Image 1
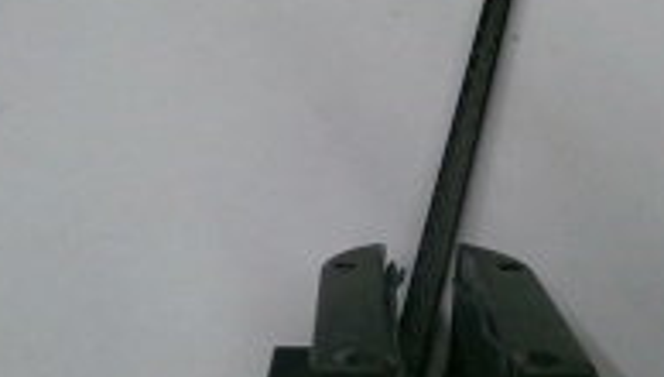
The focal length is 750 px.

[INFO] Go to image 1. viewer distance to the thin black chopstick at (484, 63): 133 mm.
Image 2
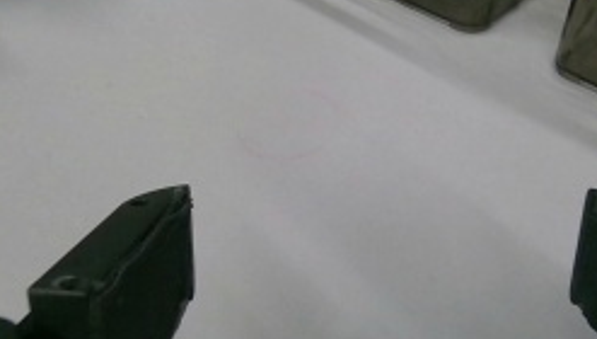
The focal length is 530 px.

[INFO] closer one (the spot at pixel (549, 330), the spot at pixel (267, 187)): The spot at pixel (549, 330).
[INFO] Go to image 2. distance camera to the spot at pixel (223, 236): 169 mm.
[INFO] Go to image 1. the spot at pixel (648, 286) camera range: 110 mm.
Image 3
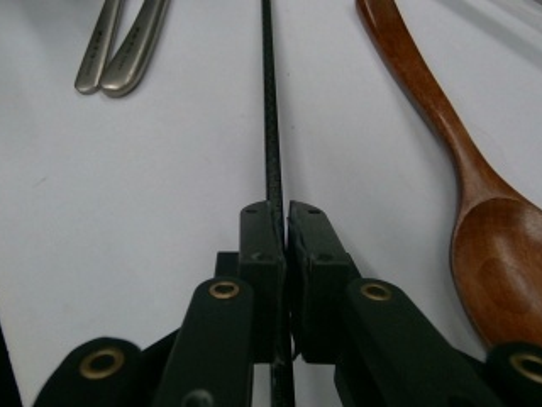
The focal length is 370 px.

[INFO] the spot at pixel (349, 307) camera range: 66 mm.
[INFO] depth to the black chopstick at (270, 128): 144 mm.
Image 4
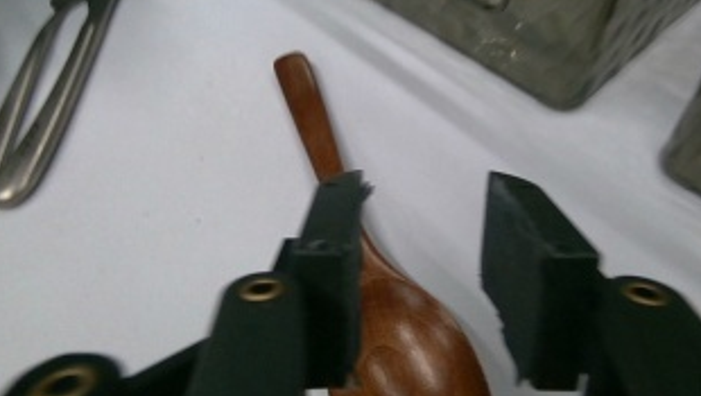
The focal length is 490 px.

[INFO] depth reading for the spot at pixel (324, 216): 87 mm.
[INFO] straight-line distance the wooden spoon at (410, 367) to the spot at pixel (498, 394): 30 mm.
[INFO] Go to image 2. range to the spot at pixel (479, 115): 192 mm.
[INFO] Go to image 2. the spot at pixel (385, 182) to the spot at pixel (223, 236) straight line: 56 mm.
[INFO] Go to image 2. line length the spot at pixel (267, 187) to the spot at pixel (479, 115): 83 mm.
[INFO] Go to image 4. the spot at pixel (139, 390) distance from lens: 65 mm.
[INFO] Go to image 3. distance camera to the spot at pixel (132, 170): 148 mm.
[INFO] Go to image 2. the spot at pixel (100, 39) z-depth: 258 mm.
